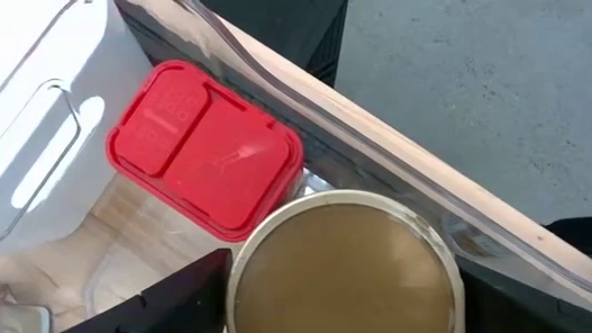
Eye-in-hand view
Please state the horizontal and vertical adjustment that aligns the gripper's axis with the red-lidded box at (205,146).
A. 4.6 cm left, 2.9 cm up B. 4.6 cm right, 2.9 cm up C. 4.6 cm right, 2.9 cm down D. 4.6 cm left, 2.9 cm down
A.
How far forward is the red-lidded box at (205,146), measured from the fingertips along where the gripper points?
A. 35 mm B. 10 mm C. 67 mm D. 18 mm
A.
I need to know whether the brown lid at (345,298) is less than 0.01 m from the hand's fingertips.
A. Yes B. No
B.
